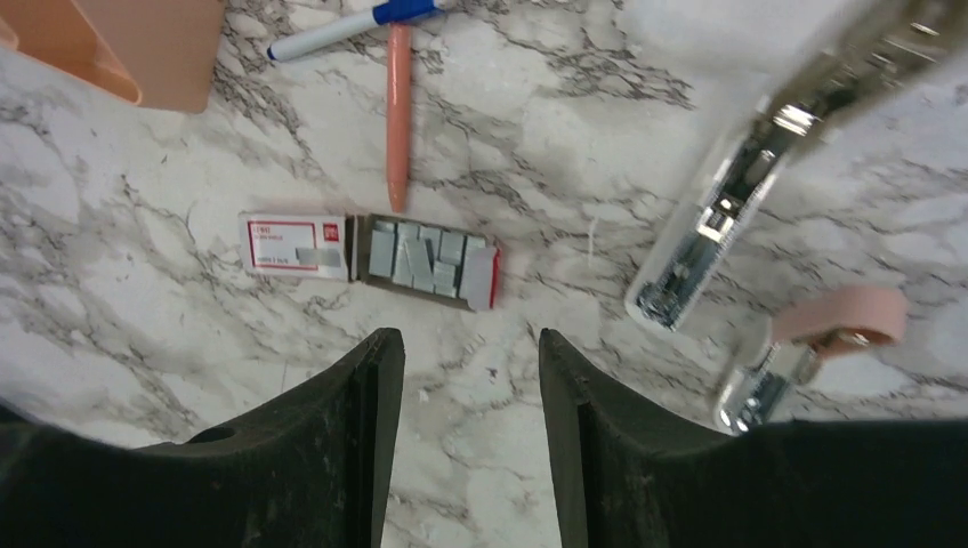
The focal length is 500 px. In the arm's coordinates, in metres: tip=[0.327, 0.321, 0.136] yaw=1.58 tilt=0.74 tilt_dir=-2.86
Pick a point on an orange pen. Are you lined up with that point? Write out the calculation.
Orange pen: at (397, 50)
Spot straight below the gripper: (533, 276)
Offset right in the image: about -0.065 m
Offset up in the image: about 0.115 m
Image right, in the arm's axes = (cos(yaw), sin(yaw)) = (cos(1.58), sin(1.58)) = (-0.009, 1.000)
Image up, in the arm's axes = (-sin(yaw), cos(yaw)) = (-1.000, -0.009)
Move = offset right * image right + offset up * image up = -0.065 * (-0.009, 1.000) + 0.115 * (-1.000, -0.009) = (-0.114, -0.066) m
New position = tip + move = (0.327, 0.321) + (-0.114, -0.066) = (0.213, 0.255) m
Distance to move = sqrt((-0.114)^2 + (-0.066)^2) = 0.132 m
Lined up (within 0.02 m)? 0.132 >= 0.02, so no
